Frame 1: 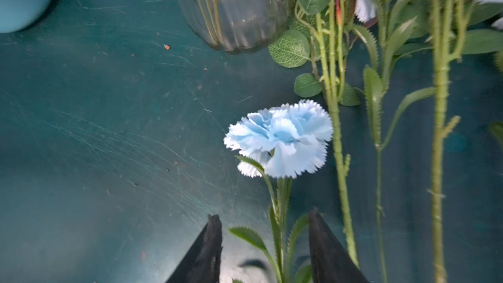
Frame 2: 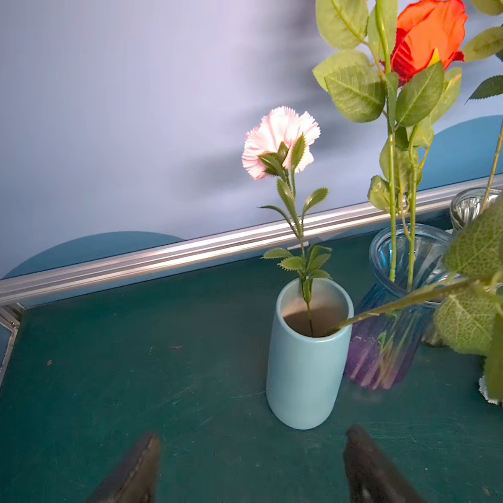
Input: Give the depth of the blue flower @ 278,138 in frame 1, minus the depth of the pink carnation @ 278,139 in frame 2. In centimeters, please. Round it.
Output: -13 centimetres
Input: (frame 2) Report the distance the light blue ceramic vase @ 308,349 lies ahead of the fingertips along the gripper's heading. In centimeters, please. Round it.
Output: 15 centimetres
